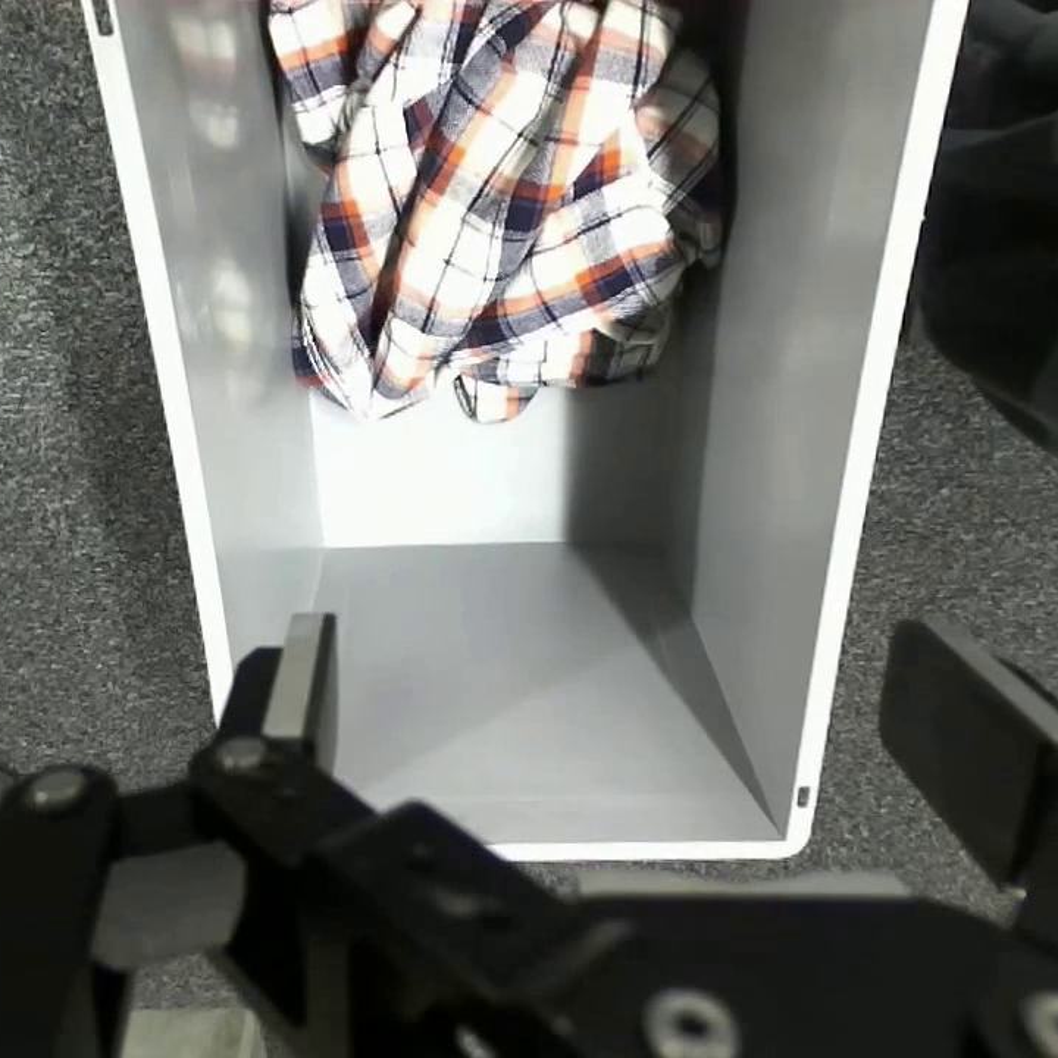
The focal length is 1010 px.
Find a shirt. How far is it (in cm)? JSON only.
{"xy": [513, 115], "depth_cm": 69.7}
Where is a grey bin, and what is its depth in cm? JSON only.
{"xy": [578, 563], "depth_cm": 102.4}
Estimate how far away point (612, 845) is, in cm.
69.3
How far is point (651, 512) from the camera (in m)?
1.037
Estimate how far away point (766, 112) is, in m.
0.676
